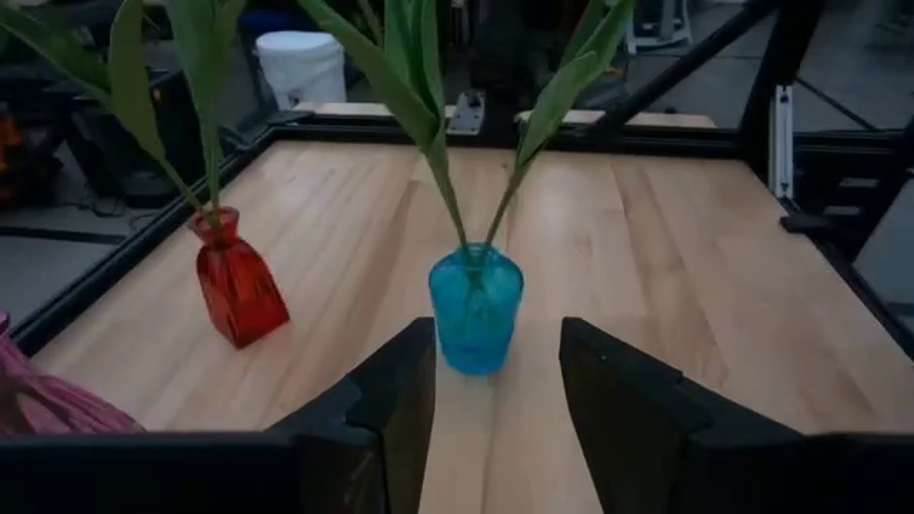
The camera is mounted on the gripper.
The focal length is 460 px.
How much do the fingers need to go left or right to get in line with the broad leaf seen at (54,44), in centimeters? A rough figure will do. 19cm to the left
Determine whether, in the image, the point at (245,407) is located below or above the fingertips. below
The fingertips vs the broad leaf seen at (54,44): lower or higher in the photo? lower
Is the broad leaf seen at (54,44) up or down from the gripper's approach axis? up
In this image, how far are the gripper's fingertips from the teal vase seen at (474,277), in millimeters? about 222mm
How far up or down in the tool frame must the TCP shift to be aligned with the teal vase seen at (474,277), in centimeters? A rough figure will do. 7cm down
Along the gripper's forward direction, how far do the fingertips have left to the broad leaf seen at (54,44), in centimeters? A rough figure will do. about 13cm
